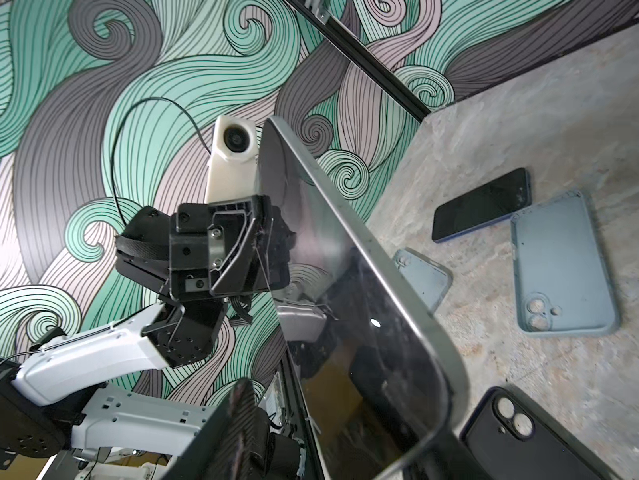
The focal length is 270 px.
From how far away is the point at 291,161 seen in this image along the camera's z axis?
105mm

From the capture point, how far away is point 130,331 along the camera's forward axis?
0.31 meters

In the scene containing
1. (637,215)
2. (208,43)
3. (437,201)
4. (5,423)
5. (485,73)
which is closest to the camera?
(637,215)

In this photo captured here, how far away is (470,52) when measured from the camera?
53.9cm

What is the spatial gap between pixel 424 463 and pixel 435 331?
0.105ft

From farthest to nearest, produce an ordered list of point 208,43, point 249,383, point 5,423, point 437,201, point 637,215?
point 208,43, point 437,201, point 5,423, point 637,215, point 249,383

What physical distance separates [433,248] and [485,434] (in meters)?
0.26

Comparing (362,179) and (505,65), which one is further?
(362,179)

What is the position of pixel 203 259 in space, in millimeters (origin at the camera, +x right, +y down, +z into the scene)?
(-90, 14, 212)

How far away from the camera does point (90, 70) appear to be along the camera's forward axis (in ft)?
1.88

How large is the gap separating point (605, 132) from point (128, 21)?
33.43 inches

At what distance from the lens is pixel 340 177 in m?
0.76

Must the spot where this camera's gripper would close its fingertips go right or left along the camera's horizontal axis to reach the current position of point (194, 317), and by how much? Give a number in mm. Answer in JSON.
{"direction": "left", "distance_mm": 131}

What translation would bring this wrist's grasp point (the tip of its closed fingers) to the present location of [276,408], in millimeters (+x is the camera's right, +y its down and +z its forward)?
(-102, 329, 561)

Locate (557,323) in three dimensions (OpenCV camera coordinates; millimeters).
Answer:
(225, 74, 254)

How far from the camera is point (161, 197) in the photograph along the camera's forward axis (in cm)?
64.5

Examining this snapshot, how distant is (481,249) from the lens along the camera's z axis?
1.213ft

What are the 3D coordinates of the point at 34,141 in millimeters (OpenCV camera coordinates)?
(-591, -192, 563)

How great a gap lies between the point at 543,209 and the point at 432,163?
296 mm

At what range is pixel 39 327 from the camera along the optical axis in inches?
24.25

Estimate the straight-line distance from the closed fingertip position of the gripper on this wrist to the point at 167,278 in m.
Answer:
0.24

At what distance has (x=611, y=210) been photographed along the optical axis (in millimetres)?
259

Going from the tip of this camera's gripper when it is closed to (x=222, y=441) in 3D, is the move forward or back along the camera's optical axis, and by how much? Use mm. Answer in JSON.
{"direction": "back", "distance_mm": 29}

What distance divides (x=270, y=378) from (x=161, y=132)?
666mm

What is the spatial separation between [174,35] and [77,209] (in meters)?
0.42

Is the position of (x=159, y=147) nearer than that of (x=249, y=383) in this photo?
No

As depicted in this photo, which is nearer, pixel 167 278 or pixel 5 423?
pixel 167 278
